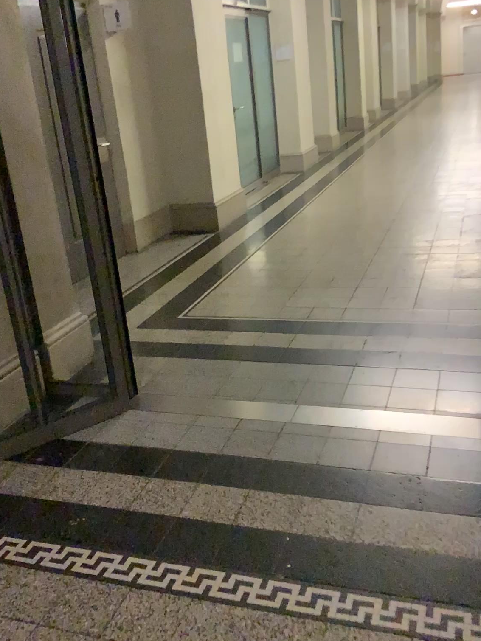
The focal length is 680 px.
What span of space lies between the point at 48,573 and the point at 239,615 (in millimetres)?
652

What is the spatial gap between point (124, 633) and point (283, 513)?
67 centimetres

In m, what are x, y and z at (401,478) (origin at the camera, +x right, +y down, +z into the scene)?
(0.58, 0.56, 2.47)

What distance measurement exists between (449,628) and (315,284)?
2961 millimetres

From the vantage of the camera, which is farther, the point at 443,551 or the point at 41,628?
the point at 443,551

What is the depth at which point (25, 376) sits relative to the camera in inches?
126

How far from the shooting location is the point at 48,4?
2.57m

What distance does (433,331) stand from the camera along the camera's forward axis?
3.64m

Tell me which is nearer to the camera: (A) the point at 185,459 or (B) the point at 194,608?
(B) the point at 194,608

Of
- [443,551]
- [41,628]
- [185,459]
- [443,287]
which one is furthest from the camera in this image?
[443,287]

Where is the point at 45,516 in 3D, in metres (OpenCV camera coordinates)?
(-0.70, 0.70, 2.48)

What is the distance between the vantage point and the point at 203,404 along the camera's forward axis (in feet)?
10.4

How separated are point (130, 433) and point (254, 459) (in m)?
0.61

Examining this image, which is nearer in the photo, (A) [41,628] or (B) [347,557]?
(A) [41,628]

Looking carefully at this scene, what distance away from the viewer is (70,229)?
355cm

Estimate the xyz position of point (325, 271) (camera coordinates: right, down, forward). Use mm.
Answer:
(602, -351, 4821)

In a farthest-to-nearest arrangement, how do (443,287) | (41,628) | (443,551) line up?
(443,287) → (443,551) → (41,628)

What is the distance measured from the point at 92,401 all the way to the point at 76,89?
4.70 feet

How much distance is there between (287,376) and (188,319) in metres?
1.07

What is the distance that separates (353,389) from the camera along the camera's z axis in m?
3.16

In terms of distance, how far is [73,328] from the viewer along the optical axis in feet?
11.9

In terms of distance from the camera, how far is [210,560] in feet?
7.09

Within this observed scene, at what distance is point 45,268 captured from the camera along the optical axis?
11.4 ft
